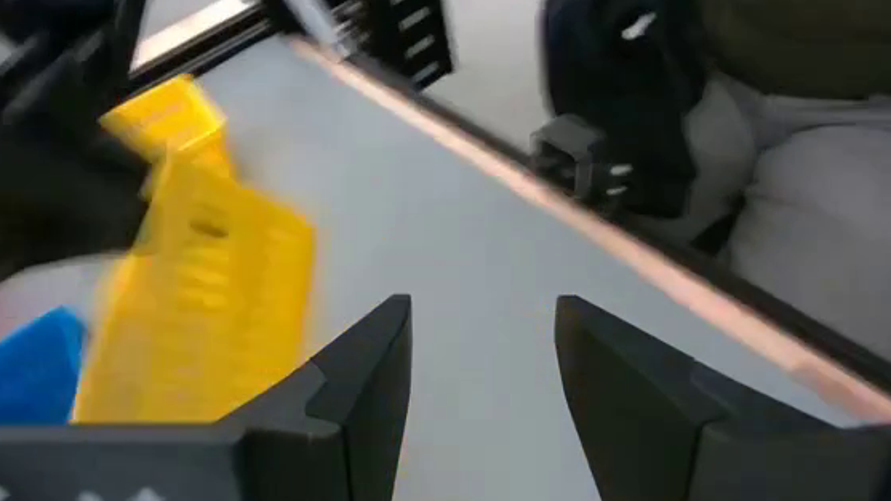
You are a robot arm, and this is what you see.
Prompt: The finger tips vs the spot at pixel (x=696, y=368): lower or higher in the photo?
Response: higher

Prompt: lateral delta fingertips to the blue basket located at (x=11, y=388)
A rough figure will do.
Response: left 11 inches

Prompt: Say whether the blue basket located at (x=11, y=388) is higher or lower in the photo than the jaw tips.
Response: lower

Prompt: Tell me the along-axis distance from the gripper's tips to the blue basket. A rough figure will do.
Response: roughly 7 inches

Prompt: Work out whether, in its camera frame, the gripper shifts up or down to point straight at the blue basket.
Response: down

